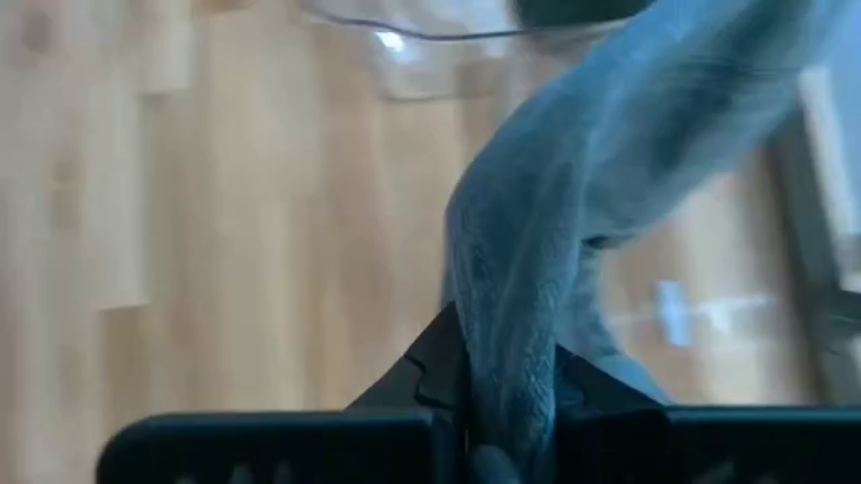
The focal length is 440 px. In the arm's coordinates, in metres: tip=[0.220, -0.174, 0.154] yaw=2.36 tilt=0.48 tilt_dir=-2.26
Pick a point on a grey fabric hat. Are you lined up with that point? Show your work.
Grey fabric hat: pixel (538, 270)
Where the gripper would land: (466, 304)
Gap right in the image ≈ 0.008 m
Gap up in the image ≈ 0.009 m
Image right, in the arm's axes = (cos(yaw), sin(yaw)) = (cos(2.36), sin(2.36)) = (-0.710, 0.704)
Image up, in the arm's axes = (-sin(yaw), cos(yaw)) = (-0.704, -0.710)
Move = gap right × image right + gap up × image up = 0.008 × (-0.710, 0.704) + 0.009 × (-0.704, -0.710) = (-0.012, -0.001) m
Target = tip + move = (0.220, -0.174) + (-0.012, -0.001) = (0.208, -0.175) m
Distance to move = √((-0.012)² + (-0.001)²) = 0.012 m
Lined up (within 0.02 m)? 0.012 < 0.02, so yes
